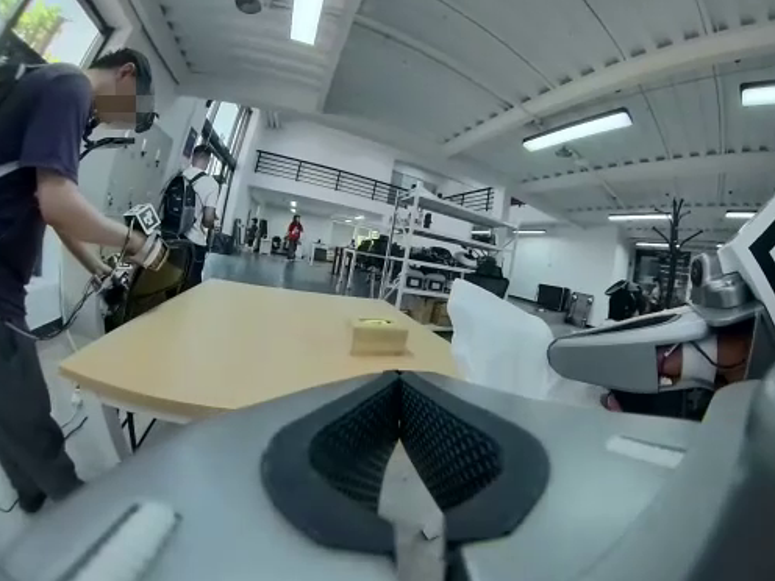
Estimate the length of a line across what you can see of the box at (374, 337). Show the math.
True span ≈ 15.5 cm
Endpoints: (352, 337), (407, 337)
Span in the image = 407 - 352 = 55 px
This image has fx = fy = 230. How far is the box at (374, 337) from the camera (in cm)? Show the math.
Distance = focal length × true span / span in the image = 230 × 15.5 / 55 = 64.8 cm
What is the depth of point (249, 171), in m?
4.416
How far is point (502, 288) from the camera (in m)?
2.644
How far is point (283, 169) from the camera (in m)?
4.593
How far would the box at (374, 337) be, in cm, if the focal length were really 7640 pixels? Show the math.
Distance = focal length × true span / span in the image = 7640 × 15.5 / 55 = 2153.1 cm
